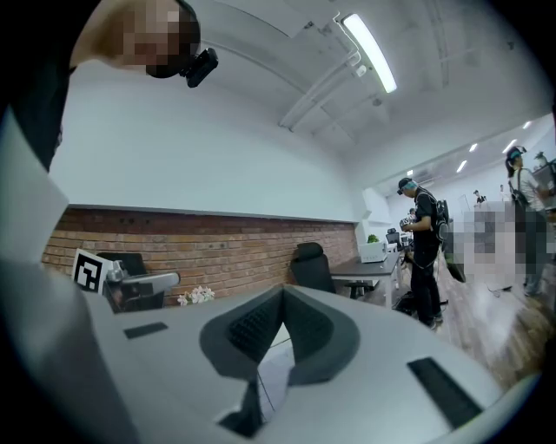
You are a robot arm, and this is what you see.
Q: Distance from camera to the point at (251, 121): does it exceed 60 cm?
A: Yes
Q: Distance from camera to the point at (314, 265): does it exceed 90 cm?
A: Yes
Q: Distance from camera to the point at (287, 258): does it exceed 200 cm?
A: No
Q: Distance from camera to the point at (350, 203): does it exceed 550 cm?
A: No
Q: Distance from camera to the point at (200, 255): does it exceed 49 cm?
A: Yes
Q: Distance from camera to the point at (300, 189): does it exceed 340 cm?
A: No
